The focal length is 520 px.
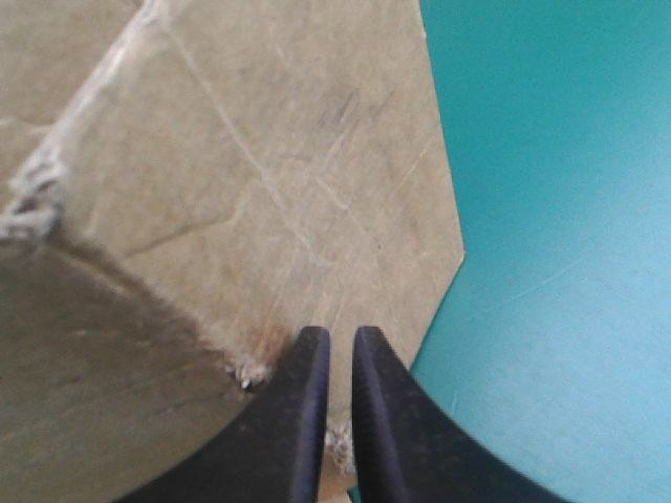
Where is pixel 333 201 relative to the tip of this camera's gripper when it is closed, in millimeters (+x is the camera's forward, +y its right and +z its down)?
(7, -2, -39)

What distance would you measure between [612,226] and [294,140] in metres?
0.171

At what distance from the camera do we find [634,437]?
18.5cm

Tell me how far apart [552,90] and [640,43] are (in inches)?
1.95

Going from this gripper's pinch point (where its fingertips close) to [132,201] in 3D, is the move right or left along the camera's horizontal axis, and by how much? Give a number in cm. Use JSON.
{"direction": "left", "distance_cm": 3.2}

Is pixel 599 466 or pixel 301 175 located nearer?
pixel 301 175

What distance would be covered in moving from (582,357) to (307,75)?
16.0 centimetres

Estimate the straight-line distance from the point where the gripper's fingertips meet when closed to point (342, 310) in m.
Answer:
0.023

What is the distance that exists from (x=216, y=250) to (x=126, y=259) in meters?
0.019

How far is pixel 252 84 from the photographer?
9.7cm

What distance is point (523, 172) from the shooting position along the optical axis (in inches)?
9.79

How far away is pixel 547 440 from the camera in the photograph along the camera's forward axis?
192mm

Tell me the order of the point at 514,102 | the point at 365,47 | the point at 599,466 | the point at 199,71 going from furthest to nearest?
1. the point at 514,102
2. the point at 599,466
3. the point at 365,47
4. the point at 199,71

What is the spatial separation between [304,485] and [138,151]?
0.174 ft

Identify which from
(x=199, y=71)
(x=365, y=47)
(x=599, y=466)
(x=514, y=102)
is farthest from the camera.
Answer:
(x=514, y=102)

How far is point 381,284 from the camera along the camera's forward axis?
0.543 feet

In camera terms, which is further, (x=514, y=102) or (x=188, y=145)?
(x=514, y=102)

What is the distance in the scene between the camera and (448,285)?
22.8 centimetres

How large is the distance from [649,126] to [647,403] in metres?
0.126

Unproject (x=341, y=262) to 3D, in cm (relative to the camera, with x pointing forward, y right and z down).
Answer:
(13.8, 0.2, 0.9)

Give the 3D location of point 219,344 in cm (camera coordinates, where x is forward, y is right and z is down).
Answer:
(10.0, -2.2, 2.3)

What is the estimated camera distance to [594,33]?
0.277 meters

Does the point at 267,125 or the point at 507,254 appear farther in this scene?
the point at 507,254

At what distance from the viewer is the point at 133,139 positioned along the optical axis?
0.258 feet

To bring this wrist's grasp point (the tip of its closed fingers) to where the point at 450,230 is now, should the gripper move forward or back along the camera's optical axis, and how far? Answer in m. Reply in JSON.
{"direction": "forward", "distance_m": 0.092}

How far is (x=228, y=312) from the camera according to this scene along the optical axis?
101mm

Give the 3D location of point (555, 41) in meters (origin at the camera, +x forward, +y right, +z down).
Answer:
(0.282, 0.119, -0.101)
